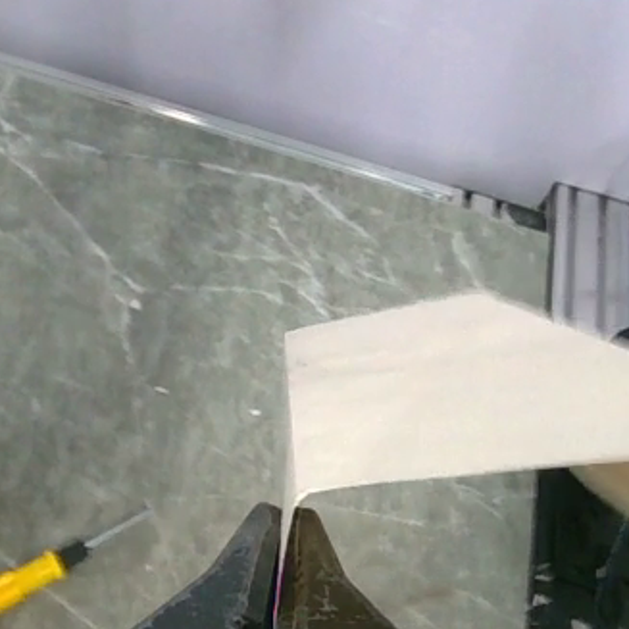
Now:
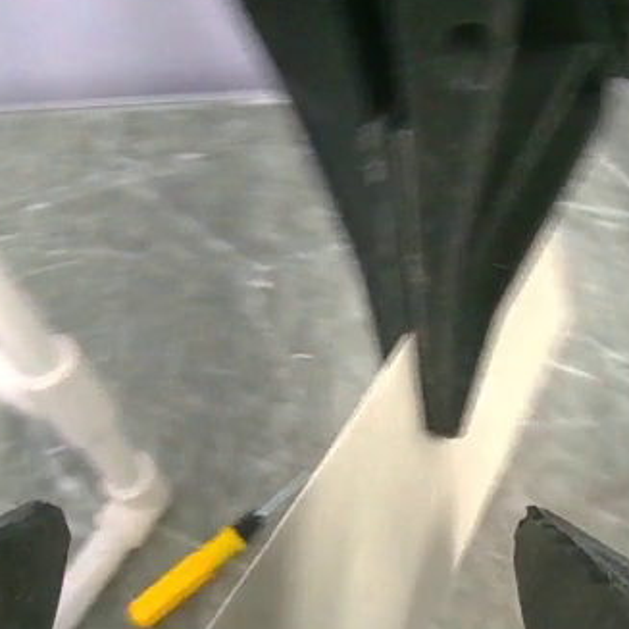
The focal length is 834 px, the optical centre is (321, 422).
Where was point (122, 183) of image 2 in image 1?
[3, 152]
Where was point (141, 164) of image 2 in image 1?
[29, 138]
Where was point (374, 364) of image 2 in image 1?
[233, 421]
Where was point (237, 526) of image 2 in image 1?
[60, 552]
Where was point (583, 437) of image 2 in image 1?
[410, 537]
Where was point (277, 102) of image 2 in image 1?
[186, 121]
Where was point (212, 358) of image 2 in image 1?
[66, 368]
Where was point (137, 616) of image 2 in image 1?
out of view
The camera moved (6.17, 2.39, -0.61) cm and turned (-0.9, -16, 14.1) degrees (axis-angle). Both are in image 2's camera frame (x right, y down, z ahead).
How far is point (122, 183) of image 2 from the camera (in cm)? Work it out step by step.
Same point in image 1: (3, 152)
Lens distortion: small
With the camera's turn undone = (3, 152) rotated by (0.9, 16, -14.1) degrees = (194, 210)
Parallax in x = 194 - 122 = 72 px
Pixels from centre = 194 - 321 = -127 px
Depth = (focal length * move right - pixels from centre * move ahead) / parallax = (834 * 6.17 - (-127) * (-0.61)) / 72 = (5145.78 - 77.47) / 72 = 5068.31 / 72 = 70.4 cm
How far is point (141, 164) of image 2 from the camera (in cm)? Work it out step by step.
Same point in image 1: (29, 138)
Lens distortion: small
With the camera's turn undone = (29, 138) rotated by (0.9, 16, -14.1) degrees = (213, 190)
Parallax in x = 213 - 141 = 72 px
Pixels from centre = 213 - 321 = -108 px
Depth = (focal length * move right - pixels from centre * move ahead) / parallax = (834 * 6.17 - (-108) * (-0.61)) / 72 = (5145.78 - 65.88) / 72 = 5079.9 / 72 = 70.6 cm
